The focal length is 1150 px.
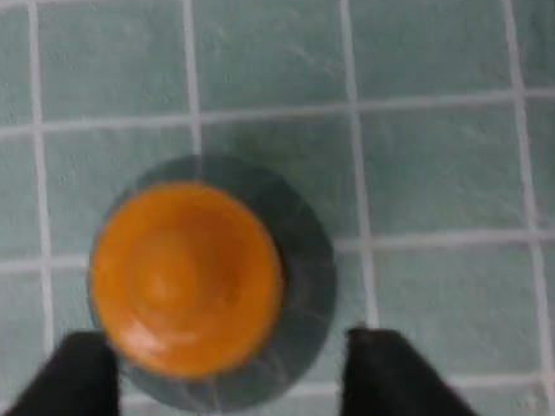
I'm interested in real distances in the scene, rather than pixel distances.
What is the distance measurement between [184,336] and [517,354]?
18.1 centimetres

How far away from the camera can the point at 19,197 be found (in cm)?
34.5

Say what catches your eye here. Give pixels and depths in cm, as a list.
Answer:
- orange cap (185, 281): 17.7 cm

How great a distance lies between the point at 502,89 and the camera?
346 millimetres

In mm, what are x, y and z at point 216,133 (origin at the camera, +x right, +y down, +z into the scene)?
(-18, -23, 346)

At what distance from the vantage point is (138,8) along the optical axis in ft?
1.15

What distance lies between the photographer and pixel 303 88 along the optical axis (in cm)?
34.7

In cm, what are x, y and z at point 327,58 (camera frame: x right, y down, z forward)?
(1.5, -4.5, 34.8)

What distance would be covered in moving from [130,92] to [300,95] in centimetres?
5.2

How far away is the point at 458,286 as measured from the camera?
34.0 centimetres

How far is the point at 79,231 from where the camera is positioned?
343 mm

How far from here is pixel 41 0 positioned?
350 mm

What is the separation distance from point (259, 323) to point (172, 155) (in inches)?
6.60

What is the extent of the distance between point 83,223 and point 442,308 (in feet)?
0.35

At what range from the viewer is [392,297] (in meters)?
0.34
